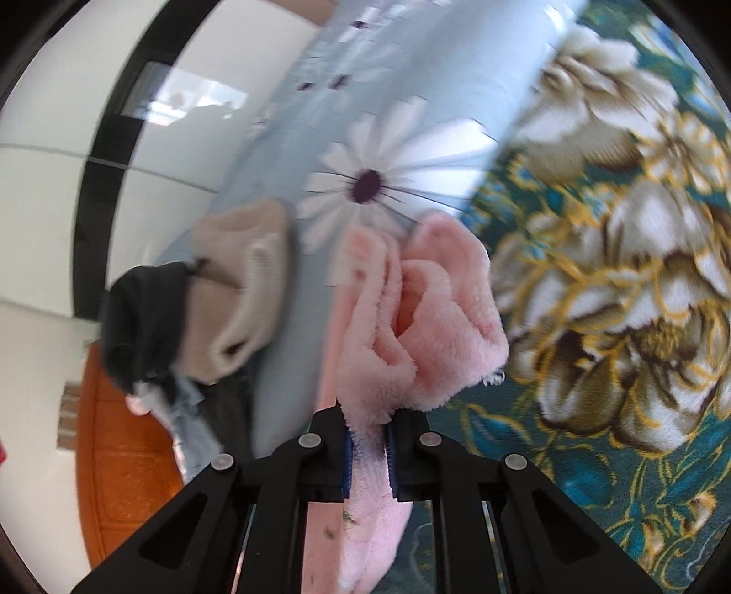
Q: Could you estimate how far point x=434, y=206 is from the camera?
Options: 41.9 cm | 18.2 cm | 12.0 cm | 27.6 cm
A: 18.2 cm
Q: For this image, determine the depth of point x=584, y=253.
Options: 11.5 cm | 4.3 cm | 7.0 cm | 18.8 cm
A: 11.5 cm
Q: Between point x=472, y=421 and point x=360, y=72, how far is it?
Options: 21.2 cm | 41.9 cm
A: 41.9 cm
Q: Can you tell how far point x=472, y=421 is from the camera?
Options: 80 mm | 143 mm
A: 143 mm
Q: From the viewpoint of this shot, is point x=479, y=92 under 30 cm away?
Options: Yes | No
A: Yes
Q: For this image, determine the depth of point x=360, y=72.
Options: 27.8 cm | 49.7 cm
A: 27.8 cm
